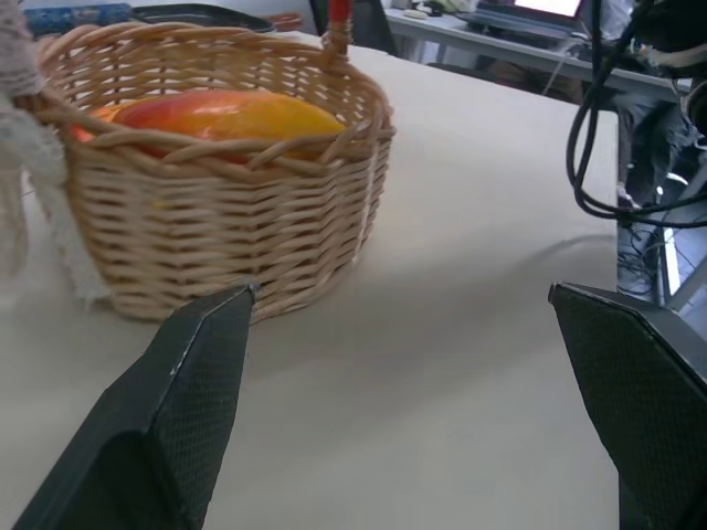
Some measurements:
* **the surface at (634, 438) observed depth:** 0.07 metres
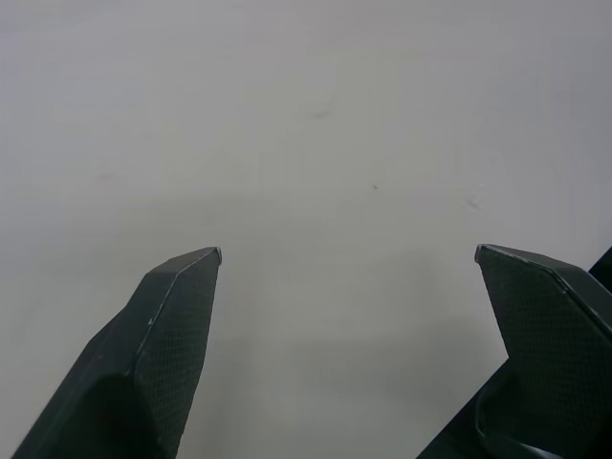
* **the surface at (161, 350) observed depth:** 0.06 metres
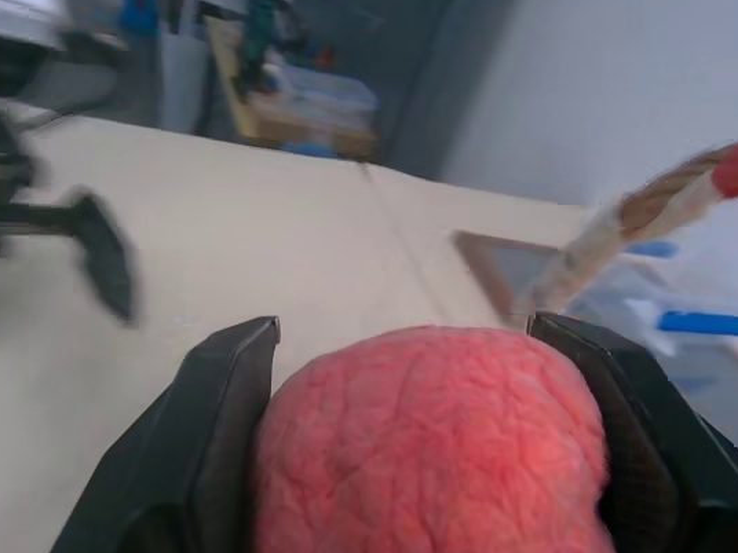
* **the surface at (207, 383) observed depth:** 0.07 metres
